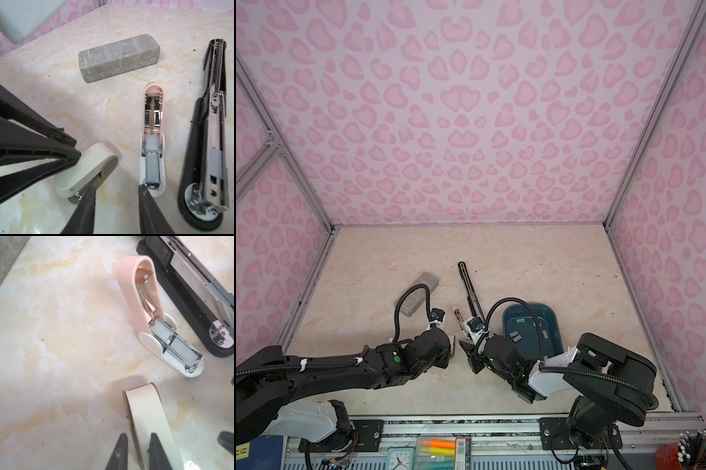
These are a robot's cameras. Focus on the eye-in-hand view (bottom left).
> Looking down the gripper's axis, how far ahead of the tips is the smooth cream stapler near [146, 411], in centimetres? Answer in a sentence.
Depth-wise, along the approach, the smooth cream stapler near [146, 411] lies in front of the fingers by 2.0 cm.
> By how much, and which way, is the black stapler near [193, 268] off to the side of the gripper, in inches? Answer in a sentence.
Laterally, the black stapler near [193, 268] lies away from the gripper tips by 2.2 in right.
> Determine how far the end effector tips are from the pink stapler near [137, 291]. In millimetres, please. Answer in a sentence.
The pink stapler near [137, 291] lies roughly 88 mm from the fingertips.
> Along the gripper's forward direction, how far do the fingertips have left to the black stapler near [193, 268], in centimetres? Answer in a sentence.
The along-axis distance from the fingertips to the black stapler near [193, 268] works out to 10.7 cm.
